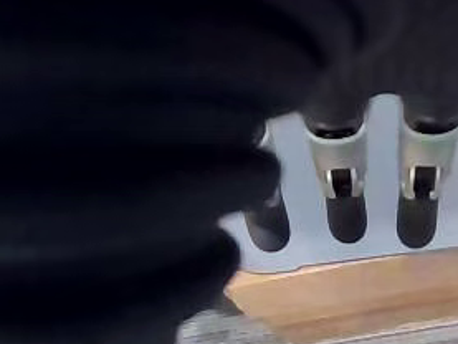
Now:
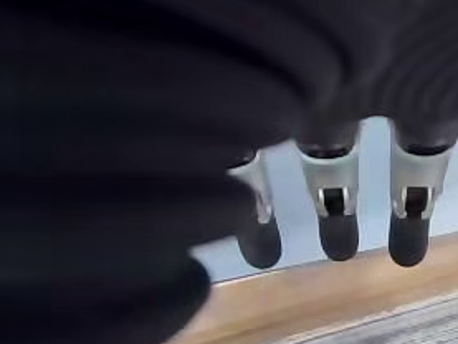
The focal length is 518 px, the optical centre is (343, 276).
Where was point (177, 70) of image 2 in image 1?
on the gripper
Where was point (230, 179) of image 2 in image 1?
on the gripper
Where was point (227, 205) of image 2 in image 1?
on the gripper
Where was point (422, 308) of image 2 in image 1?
out of view
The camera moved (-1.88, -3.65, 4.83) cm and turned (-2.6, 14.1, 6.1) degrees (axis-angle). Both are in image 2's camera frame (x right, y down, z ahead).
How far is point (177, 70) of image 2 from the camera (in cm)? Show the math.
In image 1: it moves with the camera, so can't triangulate
Depth by eye ≈ 6.0 cm
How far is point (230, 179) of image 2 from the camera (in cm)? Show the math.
In image 1: it moves with the camera, so can't triangulate
Depth by eye ≈ 7.4 cm
